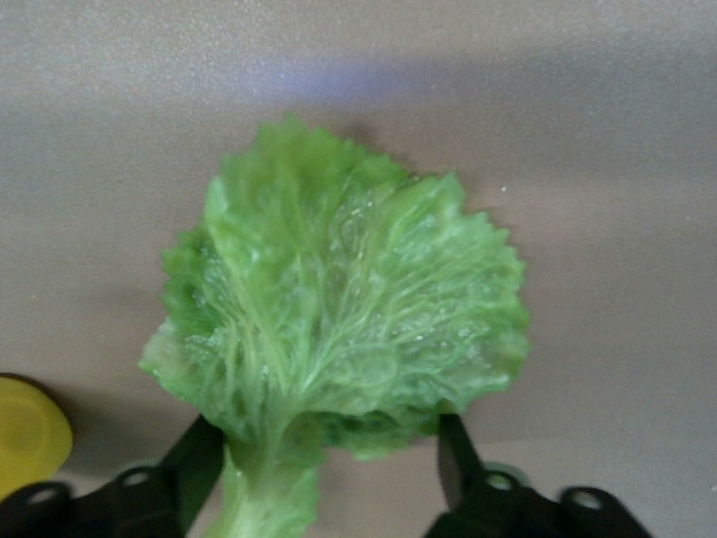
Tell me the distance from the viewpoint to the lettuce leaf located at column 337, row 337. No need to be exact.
Roughly 0.12 metres.
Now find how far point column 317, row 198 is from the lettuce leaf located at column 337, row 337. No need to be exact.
Estimated: 0.04 metres.
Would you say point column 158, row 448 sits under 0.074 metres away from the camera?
no
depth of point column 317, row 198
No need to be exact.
0.11 metres.
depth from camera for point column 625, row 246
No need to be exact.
Approximately 0.13 metres.
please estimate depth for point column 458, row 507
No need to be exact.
Point column 458, row 507 sits about 0.10 metres away.
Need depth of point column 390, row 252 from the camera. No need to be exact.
About 0.12 metres.
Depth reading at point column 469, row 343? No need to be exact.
Close to 0.13 metres.
